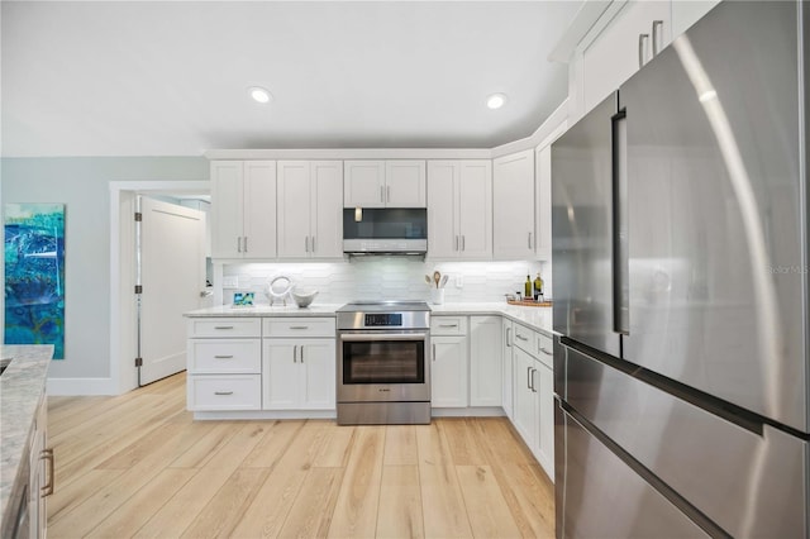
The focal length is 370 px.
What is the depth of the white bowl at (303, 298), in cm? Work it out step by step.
Endpoints: (291, 293), (318, 293)
True size ≈ 24.1 cm
Size in pixels = 318 − 291 = 27 px
Depth = focal length × true size / size in pixels = 370 × 24.1 / 27 = 330.3 cm
